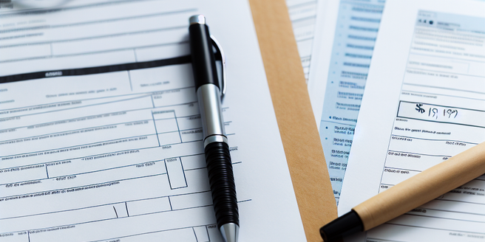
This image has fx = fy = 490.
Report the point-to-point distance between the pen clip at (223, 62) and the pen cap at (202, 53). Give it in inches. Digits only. 0.5
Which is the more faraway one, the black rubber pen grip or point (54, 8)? point (54, 8)
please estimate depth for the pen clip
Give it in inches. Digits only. 10.4
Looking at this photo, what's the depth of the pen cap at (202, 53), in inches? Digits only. 10.1
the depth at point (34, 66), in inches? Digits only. 10.5
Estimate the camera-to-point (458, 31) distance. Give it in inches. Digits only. 10.8
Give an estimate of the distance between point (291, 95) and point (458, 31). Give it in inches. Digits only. 4.0
